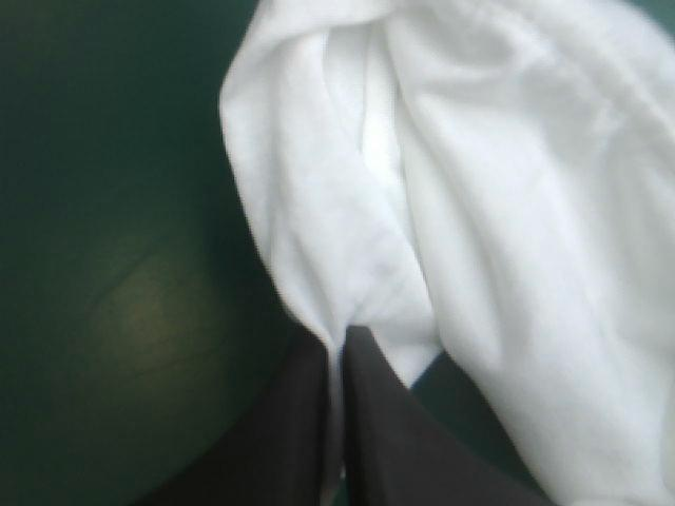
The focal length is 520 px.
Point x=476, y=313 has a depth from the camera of 13.9 cm.
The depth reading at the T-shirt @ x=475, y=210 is 13.8 cm.
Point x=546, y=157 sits 14.2 cm from the camera.
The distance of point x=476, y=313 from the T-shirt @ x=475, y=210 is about 2.8 cm.
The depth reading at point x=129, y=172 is 14.6 cm.
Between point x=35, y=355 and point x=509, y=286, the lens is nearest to point x=509, y=286.
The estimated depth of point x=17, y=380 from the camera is 16.0 cm.
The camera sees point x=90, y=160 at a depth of 14.5 cm.
